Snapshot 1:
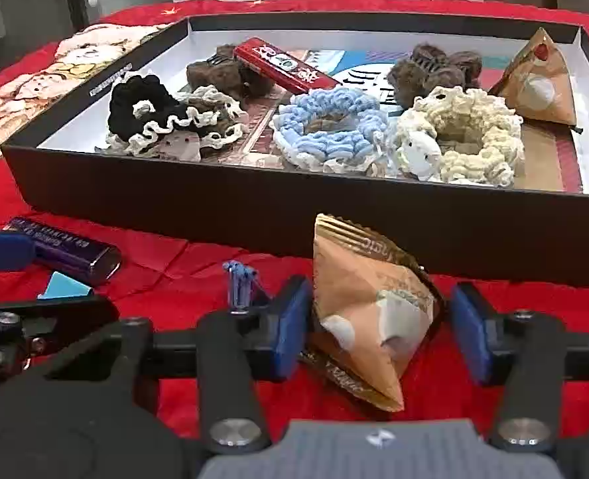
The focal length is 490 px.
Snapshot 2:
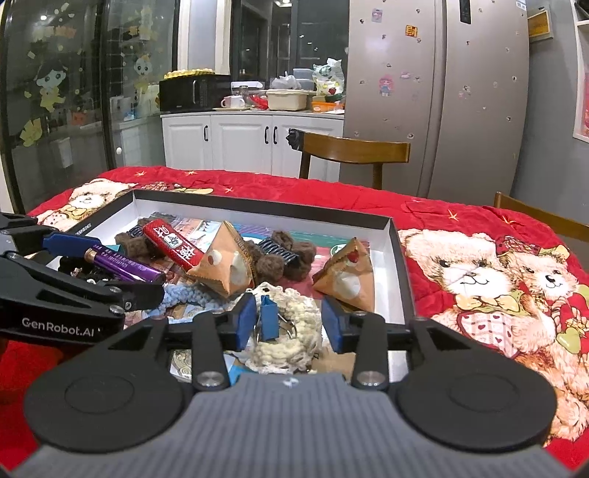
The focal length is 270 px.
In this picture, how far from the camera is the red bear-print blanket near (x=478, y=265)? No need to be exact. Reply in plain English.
Seen from the camera, the red bear-print blanket near (x=478, y=265) lies at a depth of 10 inches.

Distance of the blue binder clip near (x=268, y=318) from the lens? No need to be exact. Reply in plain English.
The blue binder clip near (x=268, y=318) has a depth from the camera of 6 inches.

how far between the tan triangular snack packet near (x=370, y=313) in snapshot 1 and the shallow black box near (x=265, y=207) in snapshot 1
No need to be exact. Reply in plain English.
The tan triangular snack packet near (x=370, y=313) in snapshot 1 and the shallow black box near (x=265, y=207) in snapshot 1 sit about 3 inches from each other.

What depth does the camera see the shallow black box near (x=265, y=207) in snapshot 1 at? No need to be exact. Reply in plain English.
The distance between the camera and the shallow black box near (x=265, y=207) in snapshot 1 comes out to 8 inches.

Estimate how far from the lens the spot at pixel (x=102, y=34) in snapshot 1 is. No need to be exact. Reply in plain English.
The camera is separated from the spot at pixel (x=102, y=34) in snapshot 1 by 22 inches.

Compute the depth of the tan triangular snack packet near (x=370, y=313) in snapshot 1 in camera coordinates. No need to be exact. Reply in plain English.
The camera is separated from the tan triangular snack packet near (x=370, y=313) in snapshot 1 by 5 inches.

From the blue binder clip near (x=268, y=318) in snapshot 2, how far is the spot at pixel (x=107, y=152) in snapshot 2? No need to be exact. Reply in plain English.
The real-world distance between the blue binder clip near (x=268, y=318) in snapshot 2 and the spot at pixel (x=107, y=152) in snapshot 2 is approximately 76 inches.

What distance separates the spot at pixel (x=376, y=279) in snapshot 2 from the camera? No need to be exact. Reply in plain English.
The depth of the spot at pixel (x=376, y=279) in snapshot 2 is 9 inches.

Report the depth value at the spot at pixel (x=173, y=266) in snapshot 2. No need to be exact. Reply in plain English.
The depth of the spot at pixel (x=173, y=266) in snapshot 2 is 9 inches.

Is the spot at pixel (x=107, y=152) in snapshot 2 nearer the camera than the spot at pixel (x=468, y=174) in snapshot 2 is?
nope

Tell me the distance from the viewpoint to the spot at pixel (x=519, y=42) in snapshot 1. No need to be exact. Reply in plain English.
The camera sees the spot at pixel (x=519, y=42) in snapshot 1 at a depth of 12 inches.

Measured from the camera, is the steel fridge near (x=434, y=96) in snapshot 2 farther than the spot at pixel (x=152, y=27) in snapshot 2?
nope

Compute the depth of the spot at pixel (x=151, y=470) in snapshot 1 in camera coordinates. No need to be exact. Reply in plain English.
The depth at the spot at pixel (x=151, y=470) in snapshot 1 is 2 inches.

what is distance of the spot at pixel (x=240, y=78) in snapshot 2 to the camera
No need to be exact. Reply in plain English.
The range from the camera to the spot at pixel (x=240, y=78) in snapshot 2 is 79 inches.

